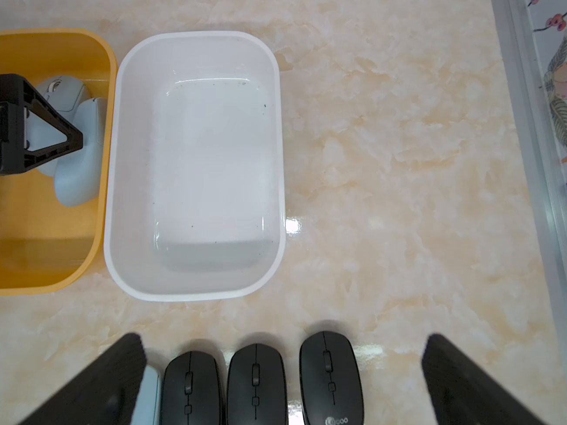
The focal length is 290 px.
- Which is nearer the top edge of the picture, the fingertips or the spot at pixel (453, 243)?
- The spot at pixel (453, 243).
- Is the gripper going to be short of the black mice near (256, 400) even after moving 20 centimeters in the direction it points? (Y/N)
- N.
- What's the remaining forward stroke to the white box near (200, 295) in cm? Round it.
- 12 centimeters.
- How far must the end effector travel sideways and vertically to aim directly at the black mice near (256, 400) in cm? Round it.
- 3 centimeters left and 20 centimeters down.
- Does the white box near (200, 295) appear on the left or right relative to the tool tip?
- Left.
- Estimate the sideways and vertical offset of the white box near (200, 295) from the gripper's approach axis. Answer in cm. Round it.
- 7 centimeters left and 10 centimeters down.
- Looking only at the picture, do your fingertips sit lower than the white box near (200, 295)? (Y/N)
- Y.
